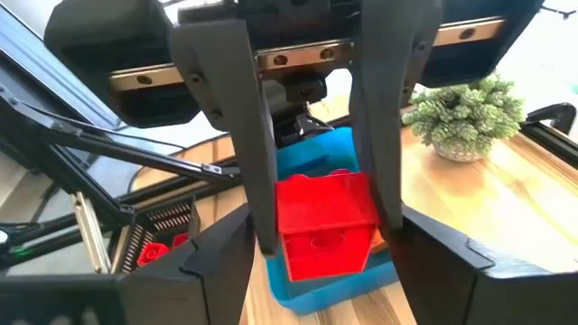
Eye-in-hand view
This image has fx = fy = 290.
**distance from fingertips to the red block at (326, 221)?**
11 mm

